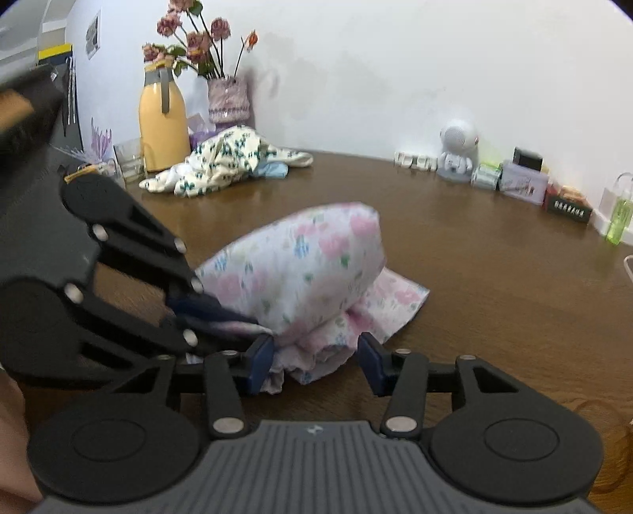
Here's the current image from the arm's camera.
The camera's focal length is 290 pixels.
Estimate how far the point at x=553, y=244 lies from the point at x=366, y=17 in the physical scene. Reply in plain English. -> Looks like 66.7 centimetres.
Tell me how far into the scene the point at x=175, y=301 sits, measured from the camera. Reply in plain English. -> It's roughly 14.4 centimetres from the lens.
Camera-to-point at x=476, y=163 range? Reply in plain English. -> The point at x=476, y=163 sits about 57.1 centimetres away.
